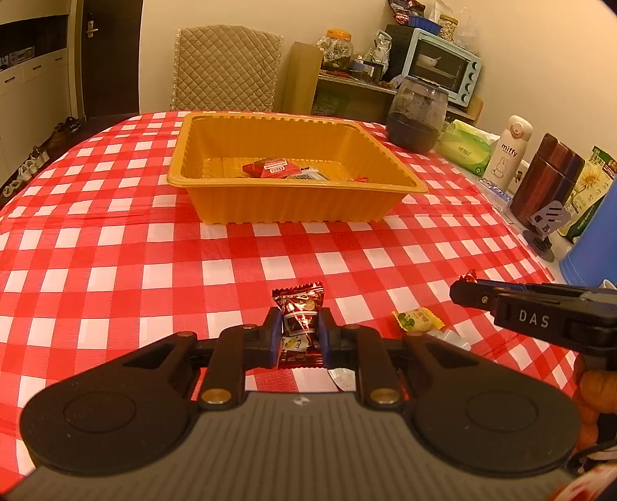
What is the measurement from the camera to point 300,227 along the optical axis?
316mm

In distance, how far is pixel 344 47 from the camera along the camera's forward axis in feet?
3.42

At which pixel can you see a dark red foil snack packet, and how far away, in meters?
(301,322), 0.140 meters

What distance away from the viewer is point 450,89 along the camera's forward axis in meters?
1.16

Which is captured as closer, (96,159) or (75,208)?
(75,208)

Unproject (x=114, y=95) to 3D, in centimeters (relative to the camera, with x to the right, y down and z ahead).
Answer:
(-192.5, -153.0, 222.4)

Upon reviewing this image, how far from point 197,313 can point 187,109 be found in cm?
107.4

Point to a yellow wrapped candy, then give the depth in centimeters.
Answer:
(418, 320), 23.1 centimeters

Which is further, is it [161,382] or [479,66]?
[479,66]

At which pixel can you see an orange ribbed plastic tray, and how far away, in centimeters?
(293, 208), 29.7 centimeters

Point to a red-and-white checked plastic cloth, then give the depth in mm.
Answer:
[116,247], 243 mm

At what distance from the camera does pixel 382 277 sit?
283 millimetres

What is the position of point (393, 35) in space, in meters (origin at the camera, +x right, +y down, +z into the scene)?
(0.447, -1.003, 1.067)

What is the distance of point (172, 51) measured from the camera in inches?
40.08

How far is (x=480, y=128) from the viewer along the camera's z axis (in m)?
1.19

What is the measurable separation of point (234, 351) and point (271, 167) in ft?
0.94

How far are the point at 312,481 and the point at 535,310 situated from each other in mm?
150

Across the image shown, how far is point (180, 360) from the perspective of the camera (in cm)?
7.5

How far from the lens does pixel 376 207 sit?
322 mm

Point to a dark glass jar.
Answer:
(418, 116)

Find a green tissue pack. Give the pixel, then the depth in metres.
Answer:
(467,148), 0.602 metres

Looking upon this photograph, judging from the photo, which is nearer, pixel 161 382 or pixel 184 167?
pixel 161 382

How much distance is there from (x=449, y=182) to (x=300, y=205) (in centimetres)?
37.7
